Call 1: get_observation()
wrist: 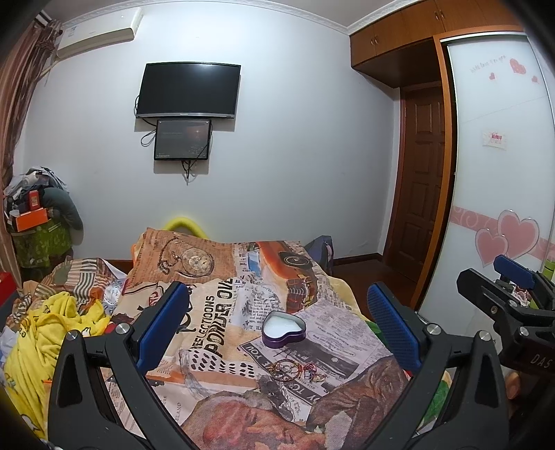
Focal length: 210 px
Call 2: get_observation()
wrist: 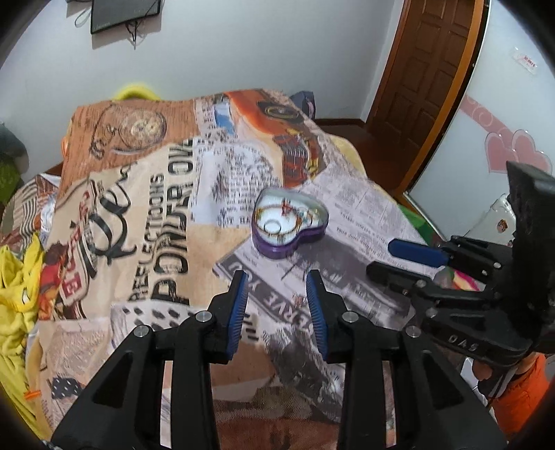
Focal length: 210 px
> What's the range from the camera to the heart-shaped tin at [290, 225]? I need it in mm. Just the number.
264
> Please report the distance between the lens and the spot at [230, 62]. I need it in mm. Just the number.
1021
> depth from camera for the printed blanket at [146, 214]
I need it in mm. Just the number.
252
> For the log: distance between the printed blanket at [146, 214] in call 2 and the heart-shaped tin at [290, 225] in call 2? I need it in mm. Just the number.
198
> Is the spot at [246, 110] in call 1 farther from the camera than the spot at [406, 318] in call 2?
yes
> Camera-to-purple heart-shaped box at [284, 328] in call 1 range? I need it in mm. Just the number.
441
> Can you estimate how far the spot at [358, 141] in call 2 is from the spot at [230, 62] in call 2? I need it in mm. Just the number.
1293
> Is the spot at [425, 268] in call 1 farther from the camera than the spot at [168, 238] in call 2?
yes
